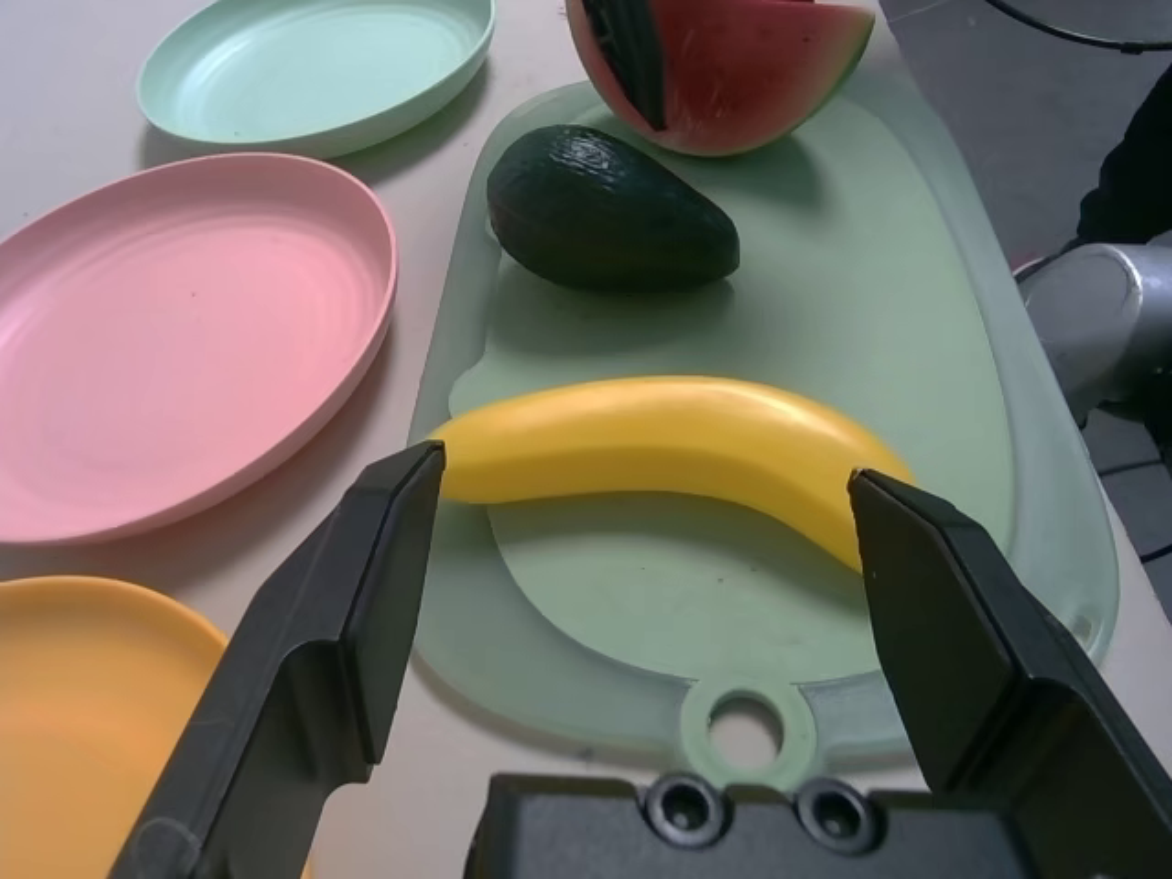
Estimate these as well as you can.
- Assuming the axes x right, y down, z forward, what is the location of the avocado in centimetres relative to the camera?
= 0.2, -7.7, 23.9
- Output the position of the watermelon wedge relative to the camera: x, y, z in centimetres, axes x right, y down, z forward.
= 5.5, -13.6, 29.1
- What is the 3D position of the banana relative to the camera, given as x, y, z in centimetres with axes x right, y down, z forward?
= 4.6, 0.1, 18.8
